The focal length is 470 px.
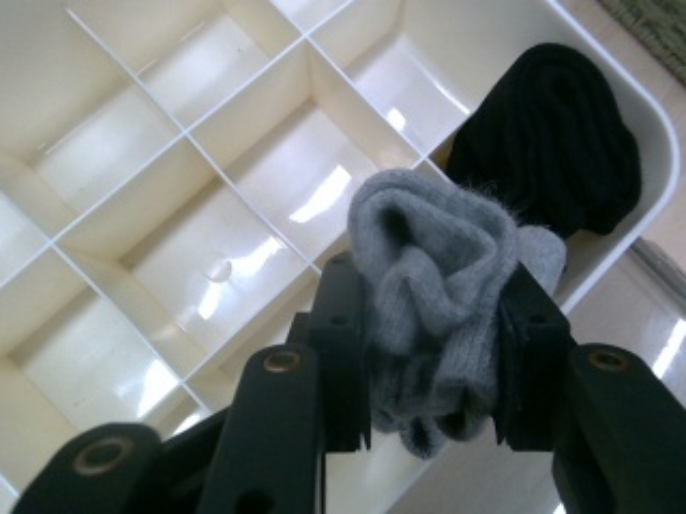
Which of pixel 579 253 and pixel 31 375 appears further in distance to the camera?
pixel 31 375

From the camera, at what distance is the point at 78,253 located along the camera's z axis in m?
0.173

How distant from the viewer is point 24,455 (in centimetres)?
16.4

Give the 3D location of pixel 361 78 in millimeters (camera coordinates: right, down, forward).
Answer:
(9, -86, 222)

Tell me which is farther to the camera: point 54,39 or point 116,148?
point 116,148

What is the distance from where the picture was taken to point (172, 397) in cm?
18.9

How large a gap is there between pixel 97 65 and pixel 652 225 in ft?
0.871

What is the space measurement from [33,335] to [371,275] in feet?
0.575

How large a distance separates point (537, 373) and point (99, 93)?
0.215m

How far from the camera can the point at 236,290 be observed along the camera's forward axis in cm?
20.7

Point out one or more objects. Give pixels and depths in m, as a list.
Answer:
- black sock (547, 138): 0.142 m
- grey sock (436, 311): 0.083 m

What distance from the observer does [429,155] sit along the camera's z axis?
0.565ft

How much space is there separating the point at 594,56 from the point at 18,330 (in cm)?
23.5

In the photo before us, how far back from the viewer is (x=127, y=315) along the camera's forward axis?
16.0 centimetres

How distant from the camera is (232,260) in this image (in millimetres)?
209

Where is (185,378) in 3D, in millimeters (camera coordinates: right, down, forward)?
(-52, 40, 158)

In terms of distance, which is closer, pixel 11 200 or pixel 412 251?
pixel 412 251

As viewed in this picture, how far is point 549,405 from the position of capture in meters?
0.075
